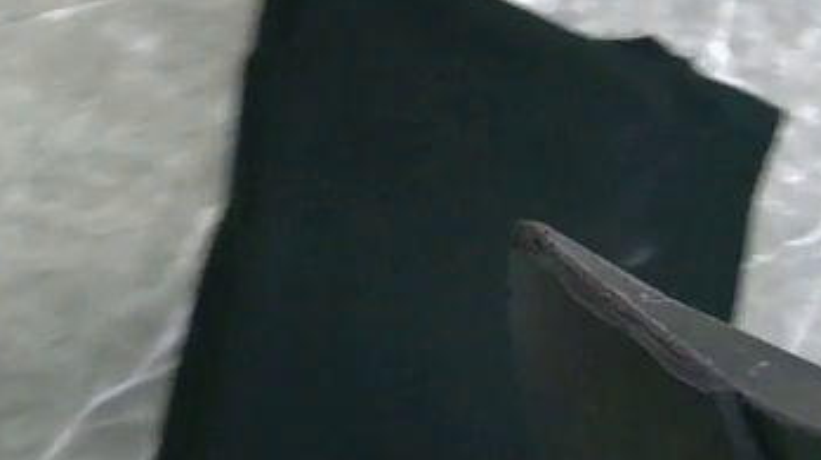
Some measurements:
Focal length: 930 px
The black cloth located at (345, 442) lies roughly 22.7 cm from the fingertips.
